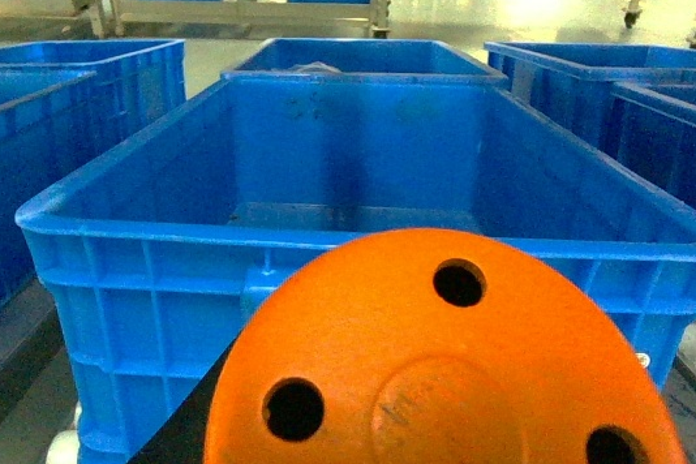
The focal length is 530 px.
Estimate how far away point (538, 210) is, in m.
0.41
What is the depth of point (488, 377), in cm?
6.6
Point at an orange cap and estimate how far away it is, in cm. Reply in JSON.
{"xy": [443, 387], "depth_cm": 6.5}
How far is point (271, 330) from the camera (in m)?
0.07
